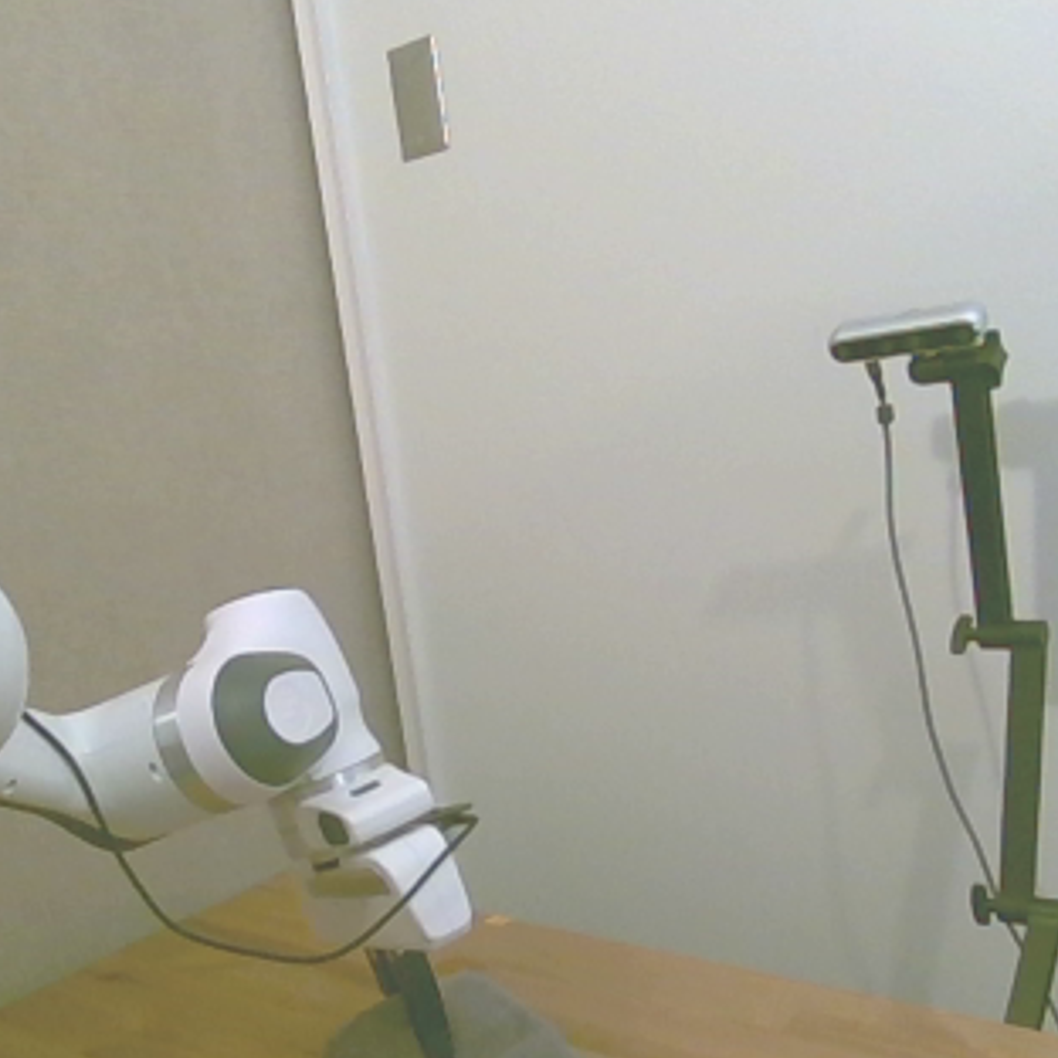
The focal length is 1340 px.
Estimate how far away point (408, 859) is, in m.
0.838
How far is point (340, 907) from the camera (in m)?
0.937
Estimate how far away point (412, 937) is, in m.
0.855
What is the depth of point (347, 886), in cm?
92.0
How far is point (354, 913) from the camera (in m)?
0.921
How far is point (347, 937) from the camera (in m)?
0.948
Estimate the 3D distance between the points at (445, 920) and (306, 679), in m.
0.174
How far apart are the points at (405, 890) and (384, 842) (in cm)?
3.4
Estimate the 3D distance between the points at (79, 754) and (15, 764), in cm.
5.8
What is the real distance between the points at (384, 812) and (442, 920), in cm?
7.7
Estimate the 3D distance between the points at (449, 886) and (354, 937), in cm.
12.5
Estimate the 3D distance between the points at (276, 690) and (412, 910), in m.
0.161
